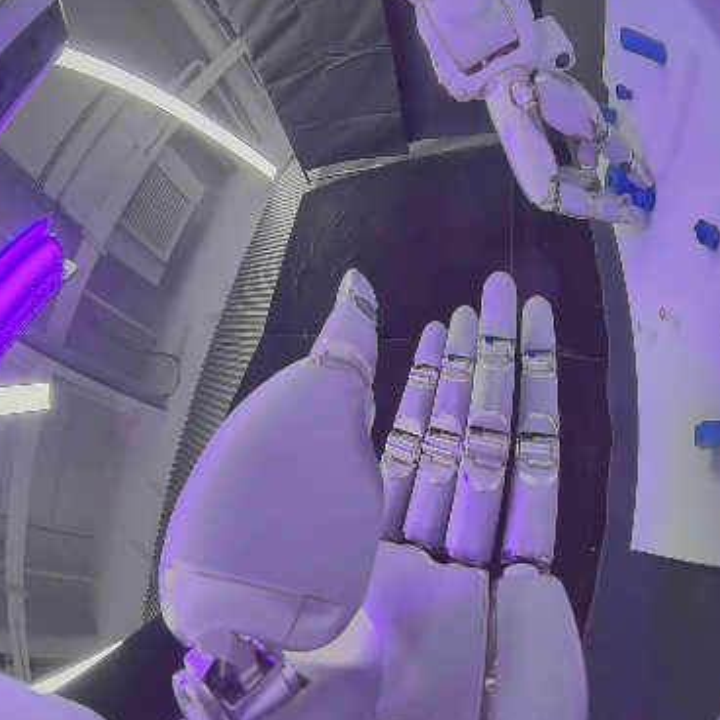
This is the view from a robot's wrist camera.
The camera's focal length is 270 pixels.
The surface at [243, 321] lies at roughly 1.362 m from the camera.
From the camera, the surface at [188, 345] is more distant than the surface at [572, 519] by 1.093 m.
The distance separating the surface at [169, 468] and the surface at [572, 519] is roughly 1.807 m.
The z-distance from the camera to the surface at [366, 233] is 1.137 m.
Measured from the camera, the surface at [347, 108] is 1.104 m away.
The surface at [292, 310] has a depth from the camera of 1.184 m.
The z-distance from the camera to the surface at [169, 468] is 1.239 m.
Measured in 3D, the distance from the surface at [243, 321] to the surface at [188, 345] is 0.565 m.
